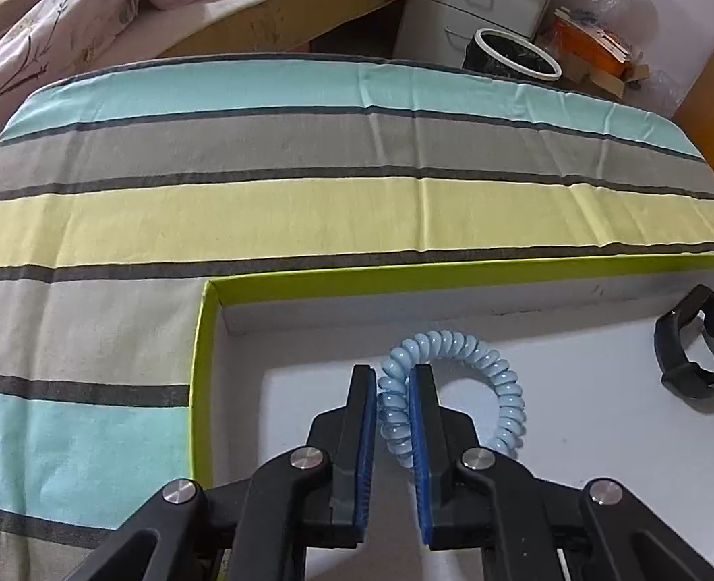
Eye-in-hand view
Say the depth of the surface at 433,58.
111.5 cm
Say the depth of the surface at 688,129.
97.5 cm
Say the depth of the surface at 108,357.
13.2 cm
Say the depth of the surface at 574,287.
15.5 cm
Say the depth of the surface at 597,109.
27.5 cm
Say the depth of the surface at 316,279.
12.8 cm
